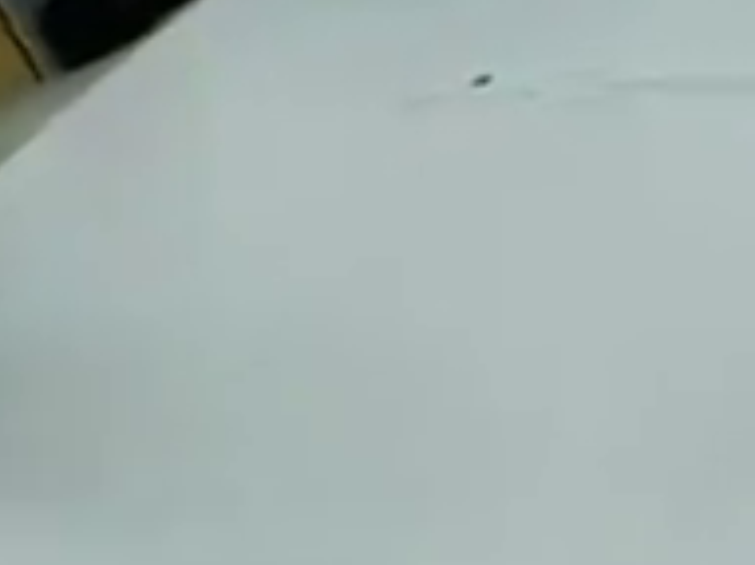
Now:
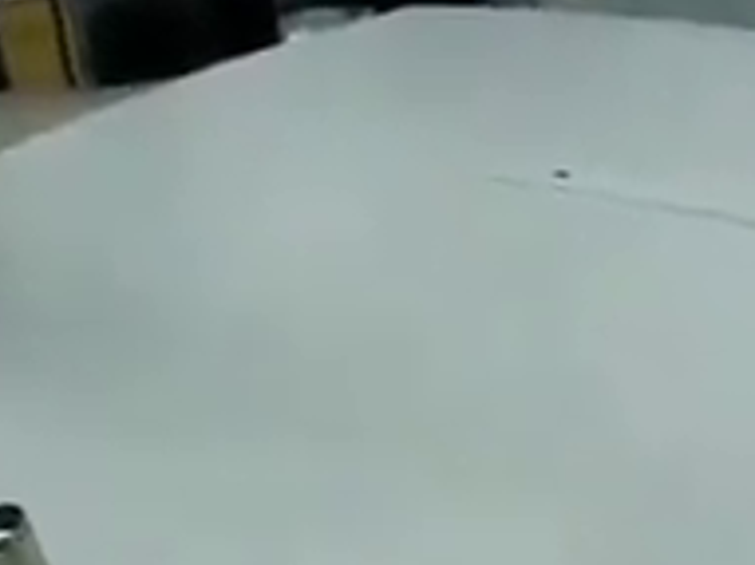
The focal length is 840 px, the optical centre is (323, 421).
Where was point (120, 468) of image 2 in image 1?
out of view
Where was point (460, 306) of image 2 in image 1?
[408, 280]
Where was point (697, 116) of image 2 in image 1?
out of view
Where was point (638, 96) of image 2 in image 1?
out of view
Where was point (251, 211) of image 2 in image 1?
[191, 216]
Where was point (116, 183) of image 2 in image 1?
[64, 218]
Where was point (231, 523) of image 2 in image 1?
out of view
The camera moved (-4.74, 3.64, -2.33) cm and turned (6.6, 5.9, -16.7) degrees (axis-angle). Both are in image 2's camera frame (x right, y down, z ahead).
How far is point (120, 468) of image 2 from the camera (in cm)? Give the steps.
In image 1: out of view, so can't triangulate
Depth by eye ≈ 27.4 cm
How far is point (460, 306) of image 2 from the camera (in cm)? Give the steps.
In image 1: (408, 280)
Lens distortion: small
Corrected for the turn = (408, 280) rotated by (-6.6, -5.9, 16.7) degrees = (344, 395)
Disparity in x = 344 - 460 = -116 px
Pixels from centre = 344 - 323 = 21 px
Depth = (focal length × move right - pixels from centre × move ahead) / disparity = (840 × (-4.74) - 21 × (-2.33)) / (-116) = (-3981.6 - (-48.93)) / (-116) = -3932.67 / (-116) = 33.9 cm
